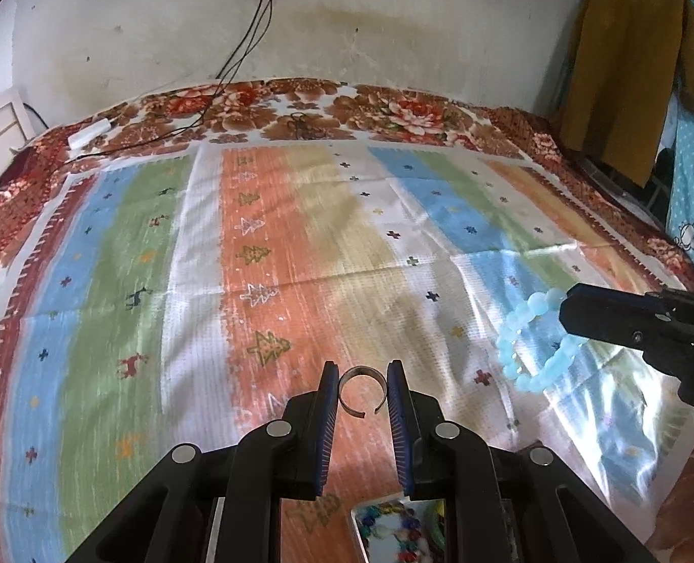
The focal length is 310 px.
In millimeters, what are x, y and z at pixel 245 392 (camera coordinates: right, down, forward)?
(-87, 94, 244)

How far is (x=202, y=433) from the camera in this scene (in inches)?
8.21

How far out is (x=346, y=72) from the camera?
2.810ft

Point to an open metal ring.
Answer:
(363,390)

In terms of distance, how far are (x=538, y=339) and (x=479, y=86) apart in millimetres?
1088

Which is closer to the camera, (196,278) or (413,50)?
(196,278)

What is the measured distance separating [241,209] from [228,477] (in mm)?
430

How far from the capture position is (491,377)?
281mm

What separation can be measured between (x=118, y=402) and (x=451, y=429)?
0.913 feet

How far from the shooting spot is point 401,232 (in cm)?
44.3

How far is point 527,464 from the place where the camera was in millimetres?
57

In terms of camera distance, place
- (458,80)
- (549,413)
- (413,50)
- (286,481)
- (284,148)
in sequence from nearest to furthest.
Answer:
(286,481) < (549,413) < (284,148) < (413,50) < (458,80)

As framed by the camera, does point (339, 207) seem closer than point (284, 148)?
Yes

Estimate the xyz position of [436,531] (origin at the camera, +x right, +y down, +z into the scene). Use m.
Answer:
(0.064, 0.184, 0.168)

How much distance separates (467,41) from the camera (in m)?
0.822

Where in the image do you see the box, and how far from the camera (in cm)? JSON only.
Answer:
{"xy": [402, 543], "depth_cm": 16.2}

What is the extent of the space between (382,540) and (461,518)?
17.9 cm

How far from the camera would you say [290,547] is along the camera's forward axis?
156mm

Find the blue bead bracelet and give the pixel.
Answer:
(533, 339)

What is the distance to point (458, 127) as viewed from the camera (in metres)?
0.870
